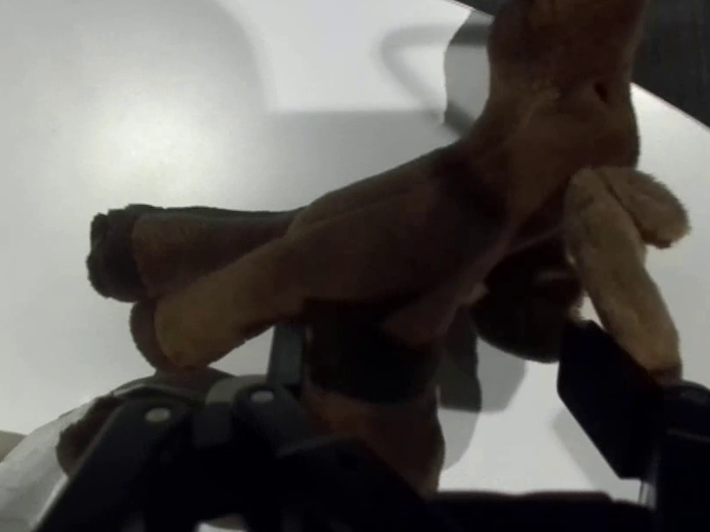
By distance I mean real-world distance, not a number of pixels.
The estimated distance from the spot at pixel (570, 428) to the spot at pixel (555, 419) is 0.007 meters.
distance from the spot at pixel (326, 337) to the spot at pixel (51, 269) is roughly 0.132 meters
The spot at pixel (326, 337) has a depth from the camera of 0.167 meters.
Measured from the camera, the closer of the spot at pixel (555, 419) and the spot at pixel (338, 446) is the spot at pixel (338, 446).
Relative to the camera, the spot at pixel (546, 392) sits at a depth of 0.242 meters.
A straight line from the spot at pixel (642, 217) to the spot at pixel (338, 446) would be 0.098 meters long.
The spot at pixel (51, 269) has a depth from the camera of 0.239 meters.
